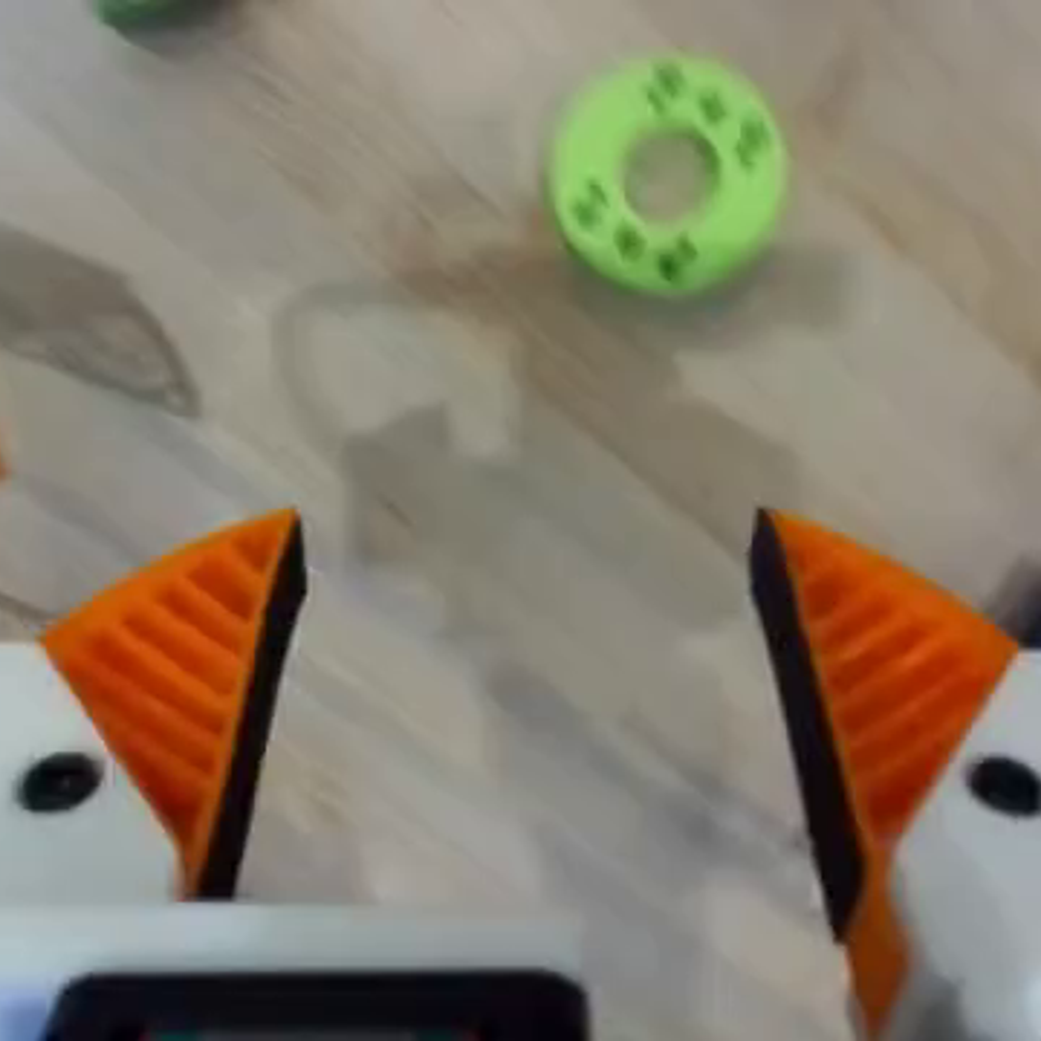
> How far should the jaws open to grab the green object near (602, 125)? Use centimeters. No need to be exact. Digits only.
9
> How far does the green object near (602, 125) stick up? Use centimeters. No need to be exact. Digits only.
2
